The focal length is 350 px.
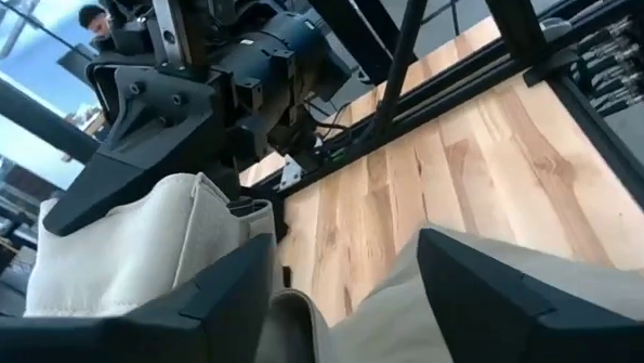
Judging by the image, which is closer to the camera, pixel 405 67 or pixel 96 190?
pixel 96 190

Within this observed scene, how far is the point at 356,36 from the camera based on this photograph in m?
0.96

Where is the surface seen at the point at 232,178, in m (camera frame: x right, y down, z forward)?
(-0.048, -0.002, 0.185)

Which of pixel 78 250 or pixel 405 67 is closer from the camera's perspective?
pixel 78 250

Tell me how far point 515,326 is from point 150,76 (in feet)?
0.57

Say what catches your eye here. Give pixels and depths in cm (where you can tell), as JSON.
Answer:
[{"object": "khaki garment", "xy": [156, 236], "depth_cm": 11.9}, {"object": "khaki cloth", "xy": [293, 319]}]

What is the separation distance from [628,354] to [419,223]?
0.41m

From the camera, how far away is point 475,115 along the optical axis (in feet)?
1.62

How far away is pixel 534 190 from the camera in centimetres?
37.0

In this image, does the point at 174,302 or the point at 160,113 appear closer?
the point at 174,302

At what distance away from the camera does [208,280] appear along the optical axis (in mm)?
72

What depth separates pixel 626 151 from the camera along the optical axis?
33.1cm

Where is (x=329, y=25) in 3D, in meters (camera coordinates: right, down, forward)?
(0.020, -0.416, 0.937)

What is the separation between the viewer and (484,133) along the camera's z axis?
46.3 cm

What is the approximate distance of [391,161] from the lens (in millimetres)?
553

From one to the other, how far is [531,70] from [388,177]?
0.777 ft

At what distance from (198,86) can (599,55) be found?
20.78 inches

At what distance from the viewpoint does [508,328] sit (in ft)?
0.22
